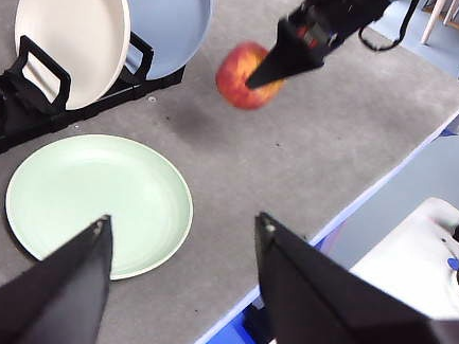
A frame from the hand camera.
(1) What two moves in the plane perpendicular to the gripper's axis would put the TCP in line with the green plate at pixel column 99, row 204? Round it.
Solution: Left by 10 cm and down by 20 cm.
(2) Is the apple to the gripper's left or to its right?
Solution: Right.
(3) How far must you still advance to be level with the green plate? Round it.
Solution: Approx. 37 cm.
